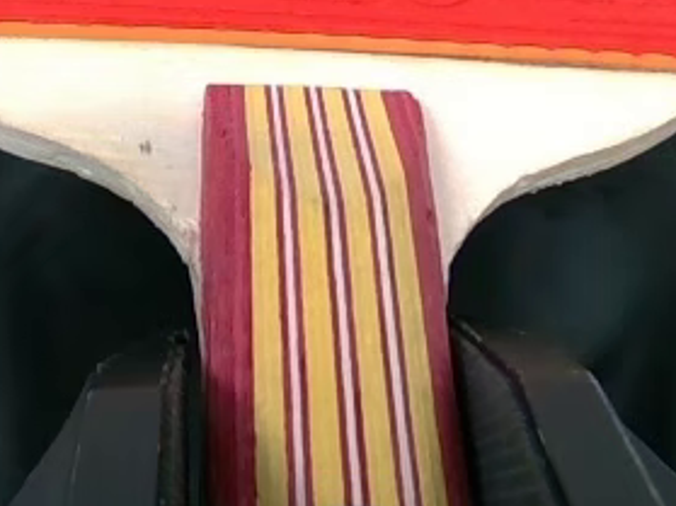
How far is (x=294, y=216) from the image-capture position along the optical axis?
0.097 meters

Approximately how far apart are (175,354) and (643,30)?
0.077m

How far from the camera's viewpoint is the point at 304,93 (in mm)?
109

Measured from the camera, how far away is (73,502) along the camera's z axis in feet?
0.208

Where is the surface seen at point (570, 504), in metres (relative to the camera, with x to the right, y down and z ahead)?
(0.015, 0.017, 0.066)

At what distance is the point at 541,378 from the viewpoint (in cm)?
7.9

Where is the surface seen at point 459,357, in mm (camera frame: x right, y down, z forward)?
(11, 10, 90)

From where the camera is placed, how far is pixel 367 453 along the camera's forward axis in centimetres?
8.0

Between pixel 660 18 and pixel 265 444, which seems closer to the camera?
pixel 265 444

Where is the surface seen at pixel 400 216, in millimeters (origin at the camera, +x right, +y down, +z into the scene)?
(6, -4, 99)

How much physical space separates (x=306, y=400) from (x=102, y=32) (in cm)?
5.6

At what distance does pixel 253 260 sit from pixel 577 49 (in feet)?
0.182

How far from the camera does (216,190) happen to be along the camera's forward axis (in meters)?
0.099

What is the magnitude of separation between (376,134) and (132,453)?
0.169ft

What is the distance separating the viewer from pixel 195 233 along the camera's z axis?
3.95 inches

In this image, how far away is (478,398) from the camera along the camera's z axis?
8.4cm

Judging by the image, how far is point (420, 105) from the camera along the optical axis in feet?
0.363

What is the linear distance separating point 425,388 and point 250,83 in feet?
0.139
